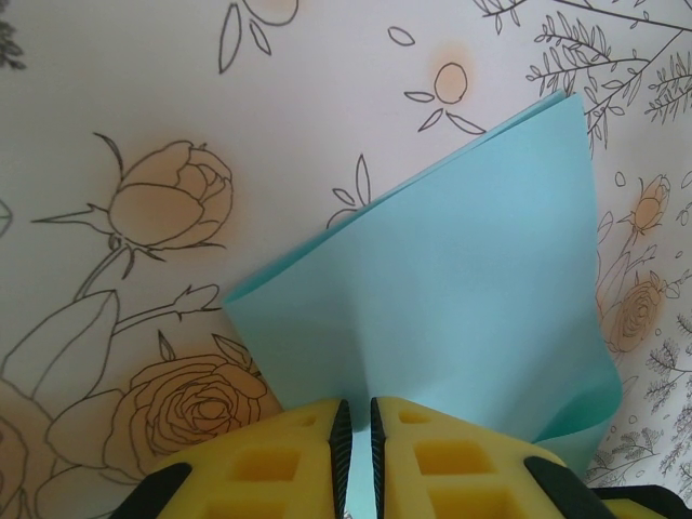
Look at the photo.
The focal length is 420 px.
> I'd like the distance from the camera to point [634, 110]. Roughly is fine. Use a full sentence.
Seen from the camera, point [634, 110] lies at a depth of 117 millimetres.
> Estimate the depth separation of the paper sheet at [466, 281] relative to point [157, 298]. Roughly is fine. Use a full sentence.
Relative to point [157, 298], the paper sheet at [466, 281] is further back by 32 millimetres.
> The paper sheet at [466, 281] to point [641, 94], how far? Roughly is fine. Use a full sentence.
The Euclidean distance from the paper sheet at [466, 281] to point [641, 94] measures 77 millimetres.
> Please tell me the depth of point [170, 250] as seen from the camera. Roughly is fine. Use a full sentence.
Looking through the camera, point [170, 250] is about 68 millimetres away.
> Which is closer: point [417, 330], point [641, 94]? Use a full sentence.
Weighing point [417, 330] against point [641, 94] for camera distance, the nearer is point [417, 330].
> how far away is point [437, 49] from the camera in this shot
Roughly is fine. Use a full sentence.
Relative to the camera, point [437, 49] sits at a depth of 82 millimetres.
